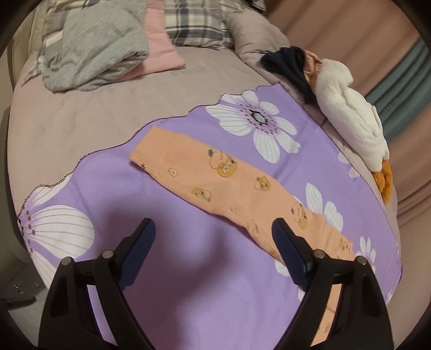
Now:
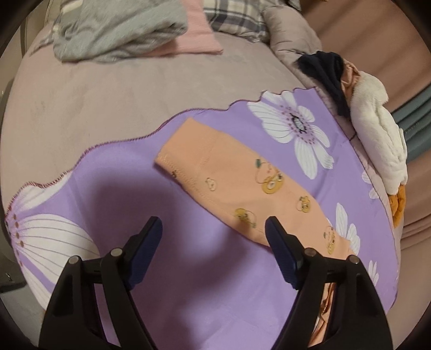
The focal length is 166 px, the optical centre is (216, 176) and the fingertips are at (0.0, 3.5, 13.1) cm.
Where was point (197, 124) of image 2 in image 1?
[160, 130]
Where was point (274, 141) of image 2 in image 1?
[231, 135]
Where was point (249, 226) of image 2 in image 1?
[205, 201]
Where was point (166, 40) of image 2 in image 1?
[133, 66]
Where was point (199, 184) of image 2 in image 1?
[162, 172]
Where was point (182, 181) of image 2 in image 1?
[149, 170]
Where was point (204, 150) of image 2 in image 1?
[165, 148]
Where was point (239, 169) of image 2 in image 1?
[194, 158]
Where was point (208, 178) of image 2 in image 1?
[170, 168]
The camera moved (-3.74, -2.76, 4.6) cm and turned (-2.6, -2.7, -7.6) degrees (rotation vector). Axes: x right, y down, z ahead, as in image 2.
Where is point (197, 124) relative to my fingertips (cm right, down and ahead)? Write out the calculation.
Same point in image 1: (160, 130)
Lens distortion: too large to triangulate
Depth ≈ 16.3 cm
Right of the camera ≈ -1.9 cm
Down from the camera ≈ -5.3 cm
Offset = (right, down, depth) - fingertips = (-1.9, -5.3, 16.3) - (0.0, 3.5, 13.1) = (-1.9, -8.8, 3.2) cm
Would the fingertips close on that exact spot? no
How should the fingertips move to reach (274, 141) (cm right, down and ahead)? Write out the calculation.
Same point in image 1: (231, 135)
Lens distortion: too large to triangulate
Depth ≈ 23.4 cm
Right of the camera ≈ 8.8 cm
Down from the camera ≈ -5.2 cm
Offset = (right, down, depth) - fingertips = (8.8, -5.2, 23.4) - (0.0, 3.5, 13.1) = (8.8, -8.7, 10.3) cm
Would the fingertips close on that exact spot? no
